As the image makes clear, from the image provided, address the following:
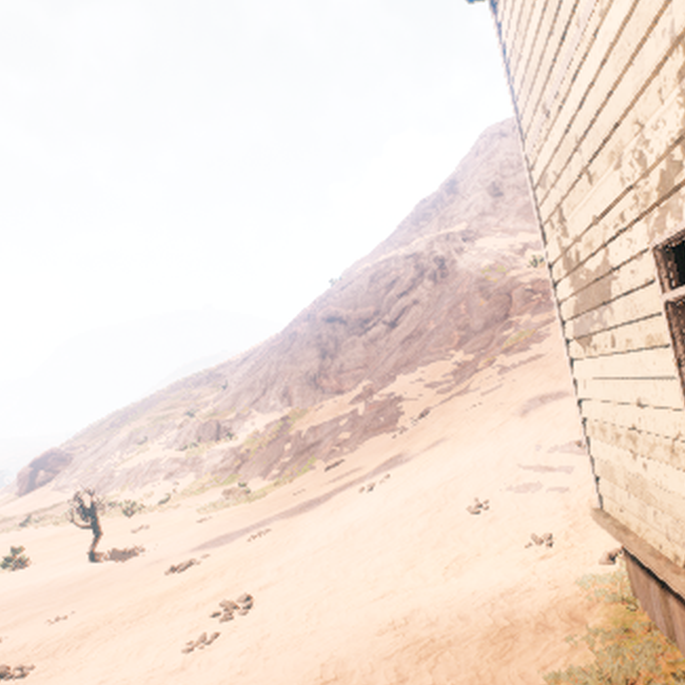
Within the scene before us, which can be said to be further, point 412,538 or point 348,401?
point 348,401

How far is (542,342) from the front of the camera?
67.8ft

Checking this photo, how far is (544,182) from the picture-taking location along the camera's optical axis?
6.79 m

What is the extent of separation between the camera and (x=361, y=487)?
49.3 feet

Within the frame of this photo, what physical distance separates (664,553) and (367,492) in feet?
32.5

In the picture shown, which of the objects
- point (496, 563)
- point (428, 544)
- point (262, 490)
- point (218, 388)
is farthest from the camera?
point (218, 388)

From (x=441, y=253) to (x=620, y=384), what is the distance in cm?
3035

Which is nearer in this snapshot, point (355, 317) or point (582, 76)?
point (582, 76)

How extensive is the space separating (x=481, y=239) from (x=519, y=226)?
3.19 metres

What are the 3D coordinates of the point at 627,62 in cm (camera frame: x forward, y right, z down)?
(395, 173, -168)

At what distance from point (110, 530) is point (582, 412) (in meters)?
20.0

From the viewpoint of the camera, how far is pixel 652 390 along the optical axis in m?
4.68

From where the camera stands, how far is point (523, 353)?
68.0 ft

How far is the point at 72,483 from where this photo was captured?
4506cm

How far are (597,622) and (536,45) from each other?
5720mm

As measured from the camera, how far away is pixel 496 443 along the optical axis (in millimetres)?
14375

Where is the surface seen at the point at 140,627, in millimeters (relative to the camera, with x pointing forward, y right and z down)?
(10309, -2959, 4263)

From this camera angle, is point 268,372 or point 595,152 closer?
point 595,152

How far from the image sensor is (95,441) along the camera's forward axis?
54.1 m

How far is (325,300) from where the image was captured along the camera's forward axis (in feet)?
132

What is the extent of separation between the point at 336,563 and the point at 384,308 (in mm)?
25198

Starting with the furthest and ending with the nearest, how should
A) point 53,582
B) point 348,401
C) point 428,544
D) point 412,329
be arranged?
point 412,329, point 348,401, point 53,582, point 428,544

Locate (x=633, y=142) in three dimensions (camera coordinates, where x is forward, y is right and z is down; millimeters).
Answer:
(4149, 1860, -1267)
